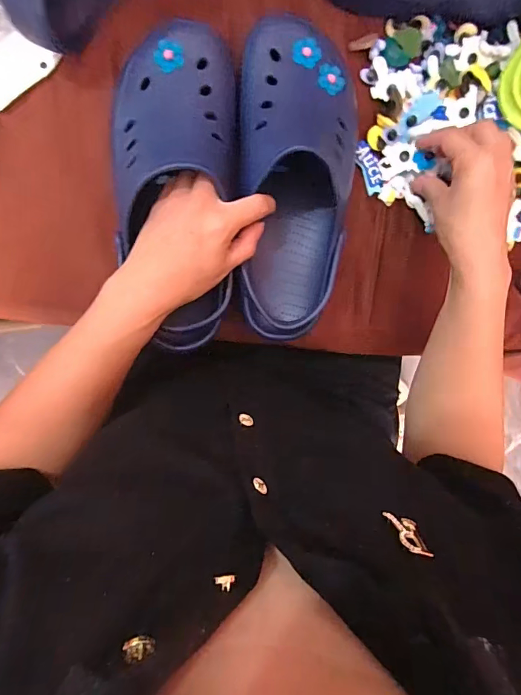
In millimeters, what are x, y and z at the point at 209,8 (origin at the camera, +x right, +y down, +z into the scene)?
(-49, -328, 402)

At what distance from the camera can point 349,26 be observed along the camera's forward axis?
0.43 m

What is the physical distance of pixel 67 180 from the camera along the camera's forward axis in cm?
42.0

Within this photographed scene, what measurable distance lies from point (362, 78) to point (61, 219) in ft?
1.12

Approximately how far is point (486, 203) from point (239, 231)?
0.707 feet

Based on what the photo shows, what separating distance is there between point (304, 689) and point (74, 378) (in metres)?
0.26

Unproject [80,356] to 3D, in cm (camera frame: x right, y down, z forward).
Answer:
(-14.5, 0.7, 33.4)

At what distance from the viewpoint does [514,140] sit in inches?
17.50

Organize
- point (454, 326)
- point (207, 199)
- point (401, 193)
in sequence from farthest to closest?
1. point (401, 193)
2. point (454, 326)
3. point (207, 199)

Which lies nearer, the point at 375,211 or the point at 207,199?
the point at 207,199

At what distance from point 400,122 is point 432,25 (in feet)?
0.34

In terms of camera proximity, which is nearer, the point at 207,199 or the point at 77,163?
the point at 207,199

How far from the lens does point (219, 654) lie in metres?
0.17

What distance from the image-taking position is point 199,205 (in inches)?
13.41

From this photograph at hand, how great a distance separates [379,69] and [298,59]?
0.11 m

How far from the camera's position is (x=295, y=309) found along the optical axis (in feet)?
1.33

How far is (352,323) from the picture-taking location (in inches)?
17.86

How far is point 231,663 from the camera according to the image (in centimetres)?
16.4

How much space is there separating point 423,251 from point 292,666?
1.332ft

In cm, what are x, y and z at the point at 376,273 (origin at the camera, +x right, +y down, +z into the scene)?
(12.8, -8.2, 45.7)

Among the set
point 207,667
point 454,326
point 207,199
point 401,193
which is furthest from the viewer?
point 401,193

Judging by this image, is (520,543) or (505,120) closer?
(520,543)

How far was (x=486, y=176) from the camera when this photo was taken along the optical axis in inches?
13.89
